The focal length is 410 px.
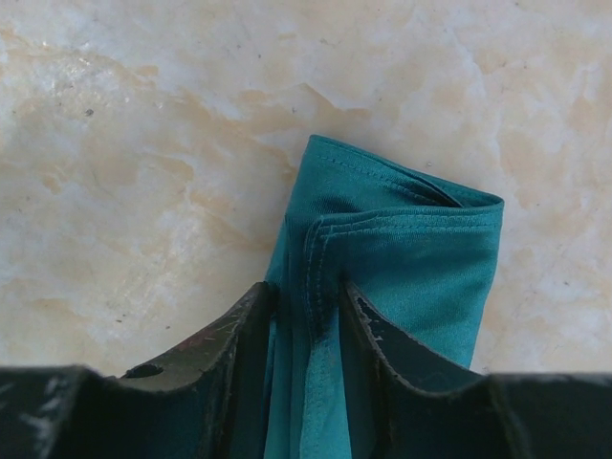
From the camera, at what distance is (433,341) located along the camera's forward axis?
6.37 inches

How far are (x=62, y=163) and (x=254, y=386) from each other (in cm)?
11.2

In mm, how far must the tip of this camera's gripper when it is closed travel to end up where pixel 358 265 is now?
21

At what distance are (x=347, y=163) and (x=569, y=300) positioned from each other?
0.118m

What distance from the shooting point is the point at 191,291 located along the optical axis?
0.161 metres

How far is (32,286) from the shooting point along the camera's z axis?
0.507ft

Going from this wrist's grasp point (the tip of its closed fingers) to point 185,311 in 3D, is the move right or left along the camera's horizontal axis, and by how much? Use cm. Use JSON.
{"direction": "left", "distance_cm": 4.6}

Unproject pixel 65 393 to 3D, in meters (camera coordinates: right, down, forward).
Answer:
(-0.019, 0.013, 0.032)

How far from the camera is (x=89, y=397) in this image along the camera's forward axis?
0.032 metres

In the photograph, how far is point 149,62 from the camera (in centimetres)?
15.1

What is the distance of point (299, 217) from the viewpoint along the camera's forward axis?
5.80 inches

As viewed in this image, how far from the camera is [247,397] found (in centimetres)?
8.5

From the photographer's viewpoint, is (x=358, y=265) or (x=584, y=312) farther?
(x=584, y=312)

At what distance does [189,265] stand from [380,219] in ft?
0.243

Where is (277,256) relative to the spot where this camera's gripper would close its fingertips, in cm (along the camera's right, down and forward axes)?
(-1.0, -1.1, 0.5)

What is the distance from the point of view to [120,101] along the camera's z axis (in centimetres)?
15.1

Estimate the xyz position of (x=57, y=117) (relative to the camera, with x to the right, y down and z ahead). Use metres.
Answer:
(-0.089, -0.040, 0.149)

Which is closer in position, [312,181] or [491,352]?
[312,181]

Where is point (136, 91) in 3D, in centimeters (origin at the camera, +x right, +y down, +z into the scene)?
(-6.2, -5.0, 15.1)

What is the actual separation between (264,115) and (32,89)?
3.24 inches

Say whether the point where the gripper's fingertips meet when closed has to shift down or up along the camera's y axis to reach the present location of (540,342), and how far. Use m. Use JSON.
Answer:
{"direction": "down", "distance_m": 0.028}

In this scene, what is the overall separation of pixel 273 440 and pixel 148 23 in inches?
6.28

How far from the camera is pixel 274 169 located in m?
0.159

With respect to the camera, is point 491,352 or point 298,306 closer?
point 298,306
